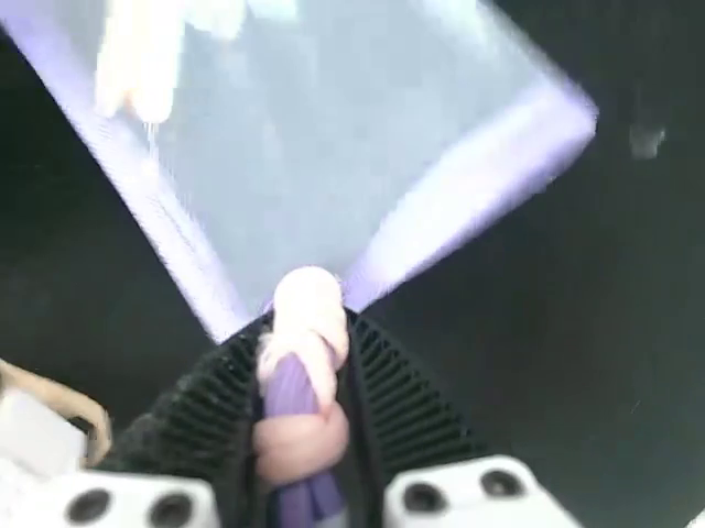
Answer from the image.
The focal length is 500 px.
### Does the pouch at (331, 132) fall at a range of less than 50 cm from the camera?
yes

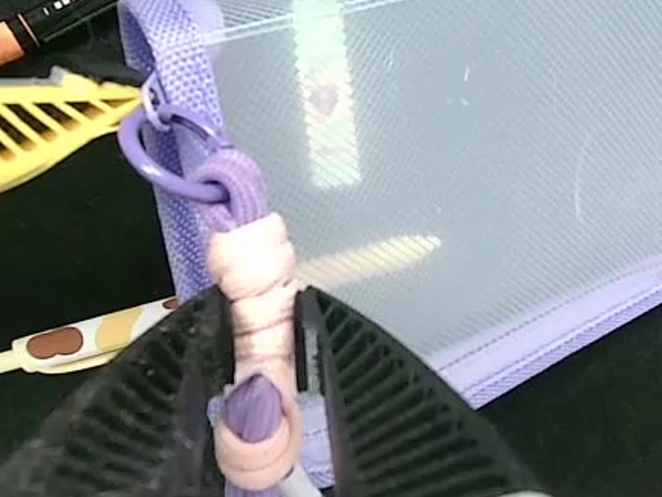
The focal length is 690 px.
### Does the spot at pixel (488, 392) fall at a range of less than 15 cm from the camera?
no

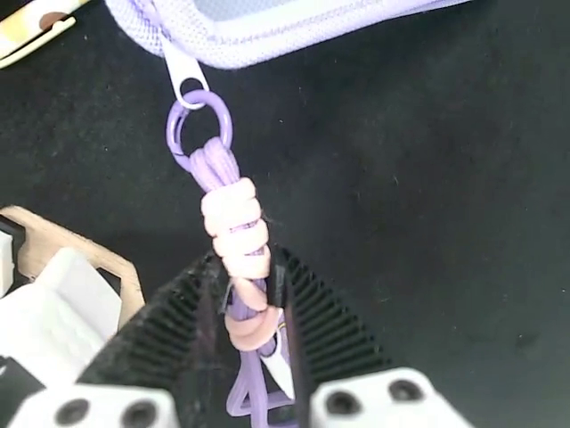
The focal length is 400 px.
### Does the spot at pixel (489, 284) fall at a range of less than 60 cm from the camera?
yes

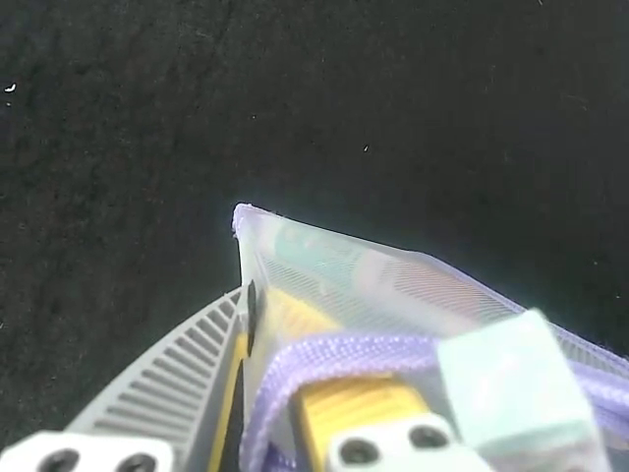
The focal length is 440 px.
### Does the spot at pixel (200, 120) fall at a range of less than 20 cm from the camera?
no

